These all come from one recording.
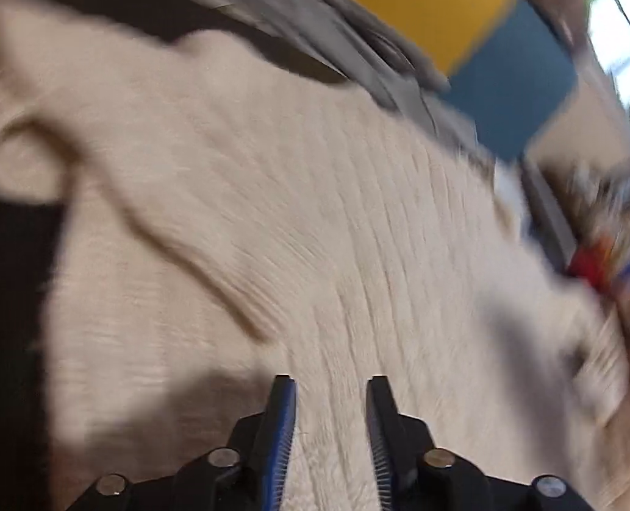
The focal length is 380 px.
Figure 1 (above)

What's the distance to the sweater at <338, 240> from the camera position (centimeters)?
20.6
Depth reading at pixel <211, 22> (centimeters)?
32.0
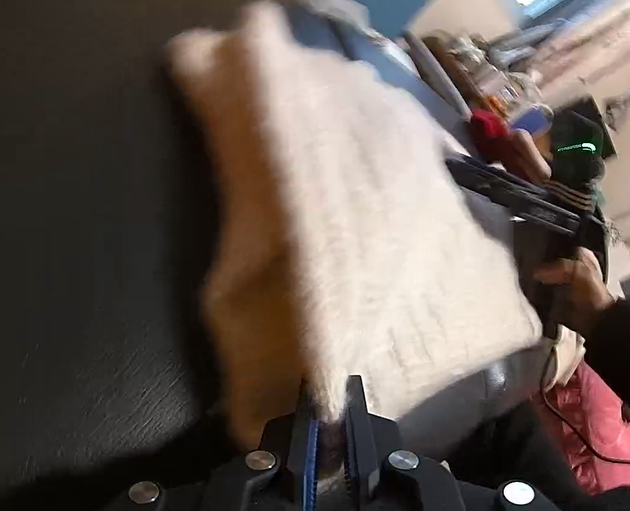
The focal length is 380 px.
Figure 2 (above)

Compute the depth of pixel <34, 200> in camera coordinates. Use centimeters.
10.7
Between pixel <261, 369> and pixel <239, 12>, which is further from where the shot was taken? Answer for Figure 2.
pixel <239, 12>
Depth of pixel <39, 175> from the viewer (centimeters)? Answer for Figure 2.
11.2
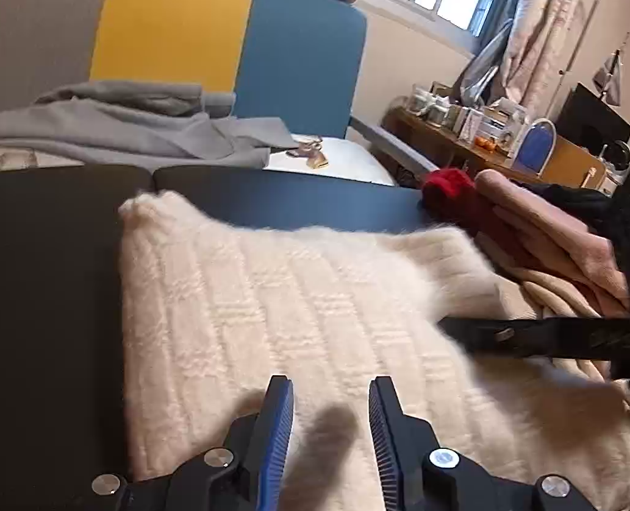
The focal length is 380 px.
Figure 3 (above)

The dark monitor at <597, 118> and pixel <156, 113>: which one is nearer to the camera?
pixel <156, 113>
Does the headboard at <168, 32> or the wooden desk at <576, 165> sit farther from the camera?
wooden desk
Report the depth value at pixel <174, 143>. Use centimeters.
68.2
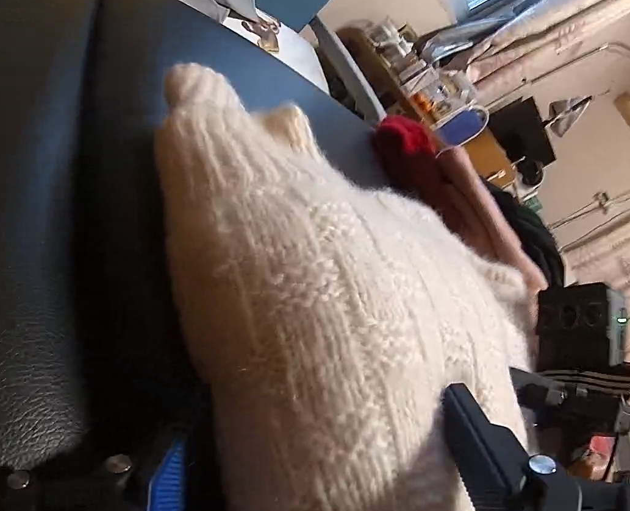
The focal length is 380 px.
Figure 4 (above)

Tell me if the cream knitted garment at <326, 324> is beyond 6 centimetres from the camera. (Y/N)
Y
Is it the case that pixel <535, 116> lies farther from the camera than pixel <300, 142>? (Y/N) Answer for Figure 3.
Y
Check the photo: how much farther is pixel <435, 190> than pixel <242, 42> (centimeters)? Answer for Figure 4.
13.8
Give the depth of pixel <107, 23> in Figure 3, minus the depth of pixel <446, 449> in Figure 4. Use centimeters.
58.2
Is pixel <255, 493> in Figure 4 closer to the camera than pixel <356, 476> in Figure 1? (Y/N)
Y
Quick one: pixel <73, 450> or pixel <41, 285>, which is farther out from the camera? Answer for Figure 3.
pixel <41, 285>
